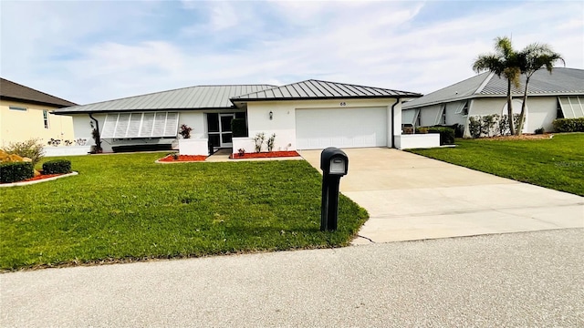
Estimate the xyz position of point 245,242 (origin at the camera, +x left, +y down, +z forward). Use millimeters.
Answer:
(629, 1056, 4461)

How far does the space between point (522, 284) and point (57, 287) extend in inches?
184

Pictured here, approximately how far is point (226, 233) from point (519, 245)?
3.92 metres

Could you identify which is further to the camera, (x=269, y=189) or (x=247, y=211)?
(x=269, y=189)

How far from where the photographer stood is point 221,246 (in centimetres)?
434

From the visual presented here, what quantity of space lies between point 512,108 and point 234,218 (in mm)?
22843

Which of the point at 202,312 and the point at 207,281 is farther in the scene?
the point at 207,281

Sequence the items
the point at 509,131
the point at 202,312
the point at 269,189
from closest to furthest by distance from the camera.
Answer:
the point at 202,312 < the point at 269,189 < the point at 509,131

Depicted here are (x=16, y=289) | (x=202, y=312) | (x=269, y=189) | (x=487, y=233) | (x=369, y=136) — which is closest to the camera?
(x=202, y=312)

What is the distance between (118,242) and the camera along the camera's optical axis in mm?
4516

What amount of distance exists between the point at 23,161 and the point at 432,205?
11629mm

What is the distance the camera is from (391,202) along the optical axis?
6887 mm

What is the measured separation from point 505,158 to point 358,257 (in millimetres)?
11176

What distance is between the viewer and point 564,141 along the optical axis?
57.4 feet

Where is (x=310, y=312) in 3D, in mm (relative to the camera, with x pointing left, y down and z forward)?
(-161, 1280, 2879)

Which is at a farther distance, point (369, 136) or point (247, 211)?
point (369, 136)

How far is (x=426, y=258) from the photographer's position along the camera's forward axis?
3.98 meters

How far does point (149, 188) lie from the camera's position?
8.30 metres

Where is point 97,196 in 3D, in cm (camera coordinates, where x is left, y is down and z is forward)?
(434, 72, 743)

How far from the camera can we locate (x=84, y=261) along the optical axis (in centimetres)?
403

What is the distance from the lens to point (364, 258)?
402 centimetres

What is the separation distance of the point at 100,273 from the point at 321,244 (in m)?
2.63

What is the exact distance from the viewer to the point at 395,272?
3598 mm
